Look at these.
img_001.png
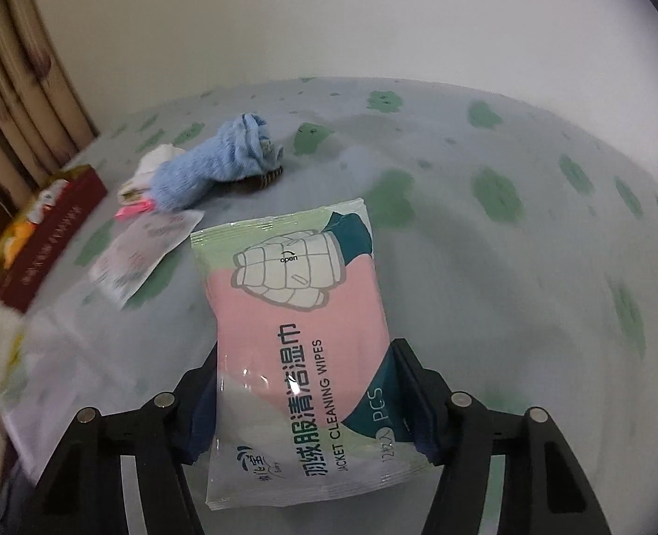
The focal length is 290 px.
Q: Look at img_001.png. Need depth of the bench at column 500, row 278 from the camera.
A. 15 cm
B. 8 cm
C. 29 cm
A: A
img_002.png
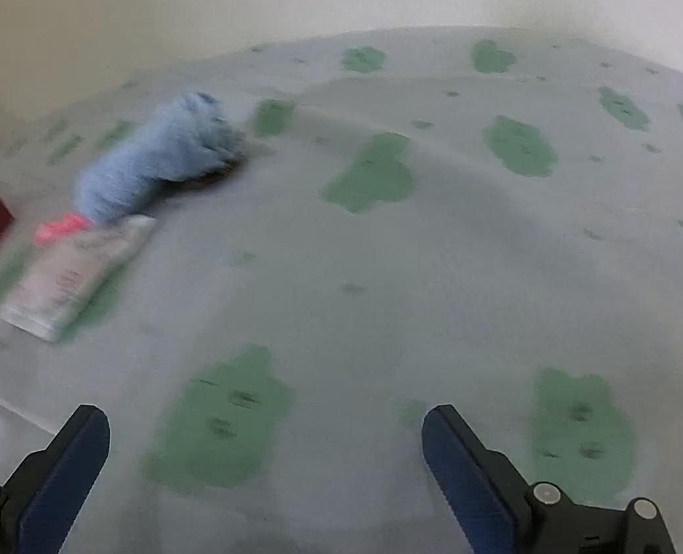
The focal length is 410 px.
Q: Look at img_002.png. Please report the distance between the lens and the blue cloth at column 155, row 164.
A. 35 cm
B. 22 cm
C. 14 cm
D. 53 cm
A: B
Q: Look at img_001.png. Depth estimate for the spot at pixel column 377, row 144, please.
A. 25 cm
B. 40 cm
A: A
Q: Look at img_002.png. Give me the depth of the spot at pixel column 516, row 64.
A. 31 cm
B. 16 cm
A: A
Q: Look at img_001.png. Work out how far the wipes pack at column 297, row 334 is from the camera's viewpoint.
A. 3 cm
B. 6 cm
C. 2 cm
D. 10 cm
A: D
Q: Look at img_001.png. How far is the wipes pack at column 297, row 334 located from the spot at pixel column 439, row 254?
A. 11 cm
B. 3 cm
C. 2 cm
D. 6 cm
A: A
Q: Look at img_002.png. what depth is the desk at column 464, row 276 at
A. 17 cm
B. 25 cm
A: A
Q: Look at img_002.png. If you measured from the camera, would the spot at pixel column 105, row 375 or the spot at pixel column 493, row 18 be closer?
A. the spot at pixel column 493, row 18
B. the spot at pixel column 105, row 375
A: B
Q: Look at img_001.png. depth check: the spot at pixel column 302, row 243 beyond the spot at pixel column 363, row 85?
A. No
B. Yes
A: A
